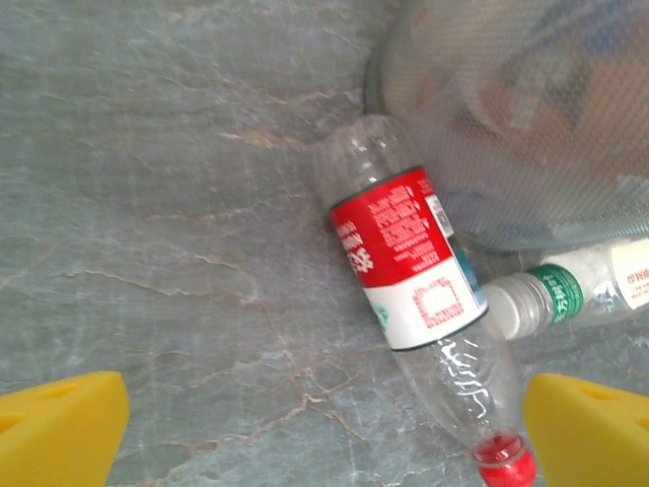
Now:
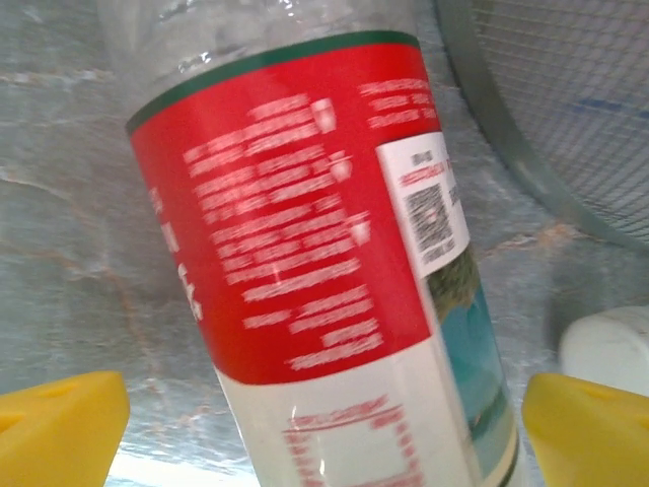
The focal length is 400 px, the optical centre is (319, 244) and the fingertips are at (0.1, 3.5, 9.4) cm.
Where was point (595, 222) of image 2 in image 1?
[472, 242]
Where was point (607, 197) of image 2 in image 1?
[471, 229]
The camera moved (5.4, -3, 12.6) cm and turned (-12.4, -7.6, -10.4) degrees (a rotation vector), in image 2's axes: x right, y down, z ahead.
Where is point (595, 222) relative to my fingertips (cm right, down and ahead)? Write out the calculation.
Same point in image 1: (472, 242)
Lens distortion: small
Corrected for the turn = (472, 242) rotated by (12.4, 7.6, 10.4) degrees = (546, 187)
Parallax in x = 546 - 595 = -49 px
Pixels from centre = 546 - 319 = 227 px
Depth = (focal length * move right - pixels from centre * move ahead) / parallax = (400 * 5.4 - 227 * 12.6) / (-49) = (2160 - 2860.2) / (-49) = -700.2 / (-49) = 14.3 cm
Right of the camera = (x - centre x) * depth / focal length = (595 - 319) * 14.3 / 400 = 9.9 cm
Down from the camera = (y - centre y) * depth / focal length = (222 - 244) * 14.3 / 400 = -0.8 cm
Offset = (right, down, depth) - fingertips = (9.9, -0.8, 14.3) - (0.1, 3.5, 9.4) = (9.8, -4.3, 4.9) cm
If I closed now, would that point be between the fingertips? no
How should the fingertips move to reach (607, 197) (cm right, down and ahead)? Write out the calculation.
Same point in image 1: (471, 229)
Lens distortion: small
Corrected for the turn = (471, 229) rotated by (12.4, 7.6, 10.4) degrees = (549, 173)
Parallax in x = 549 - 607 = -58 px
Pixels from centre = 549 - 319 = 230 px
Depth = (focal length * move right - pixels from centre * move ahead) / parallax = (400 * 5.4 - 230 * 12.6) / (-58) = (2160 - 2898) / (-58) = -738 / (-58) = 12.7 cm
Right of the camera = (x - centre x) * depth / focal length = (607 - 319) * 12.7 / 400 = 9.1 cm
Down from the camera = (y - centre y) * depth / focal length = (197 - 244) * 12.7 / 400 = -1.5 cm
Offset = (right, down, depth) - fingertips = (9.1, -1.5, 12.7) - (0.1, 3.5, 9.4) = (9.0, -5.0, 3.3) cm
If I closed now, would that point be between the fingertips? no
